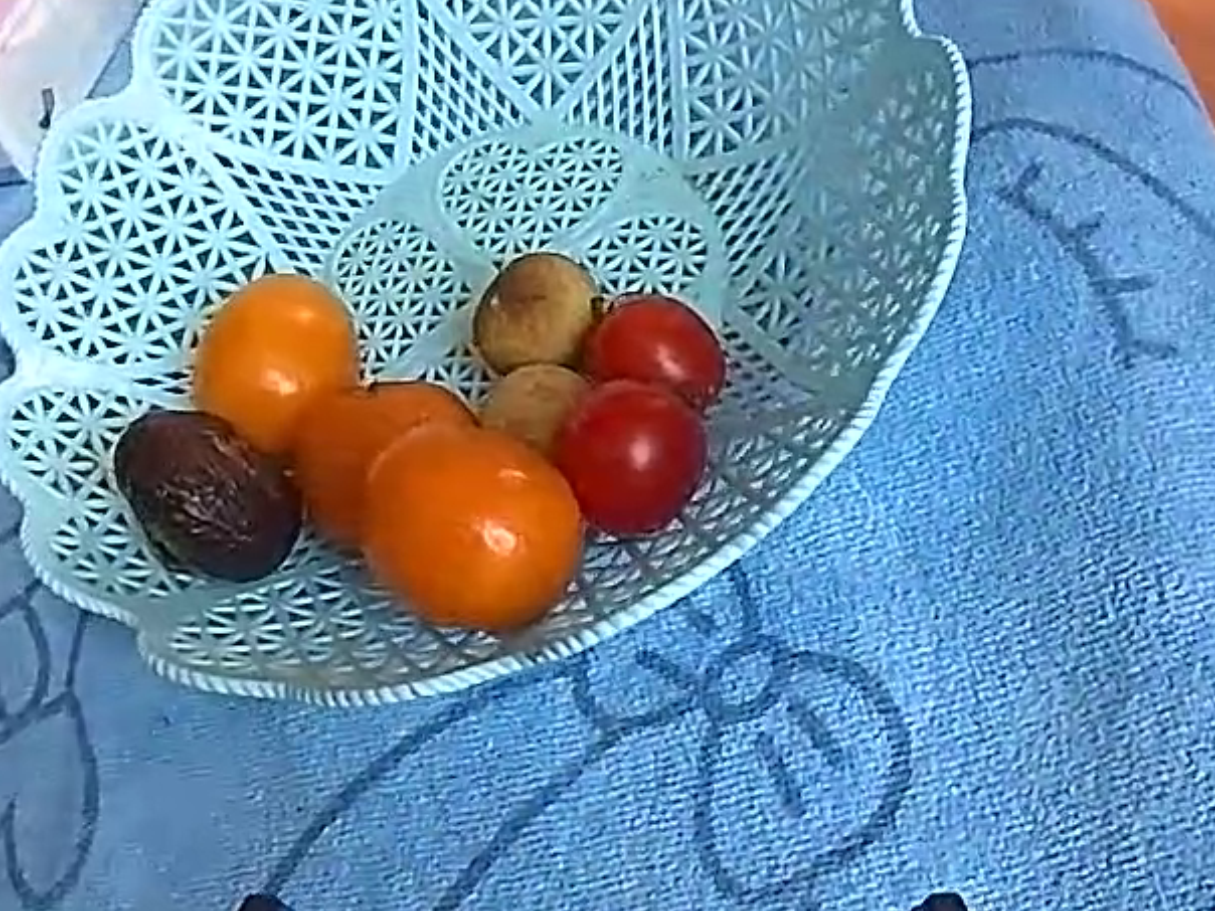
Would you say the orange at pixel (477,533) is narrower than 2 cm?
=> No
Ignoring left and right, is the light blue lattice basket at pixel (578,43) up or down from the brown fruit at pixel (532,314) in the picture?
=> Up
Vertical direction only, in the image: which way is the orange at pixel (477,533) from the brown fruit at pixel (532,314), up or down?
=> Down
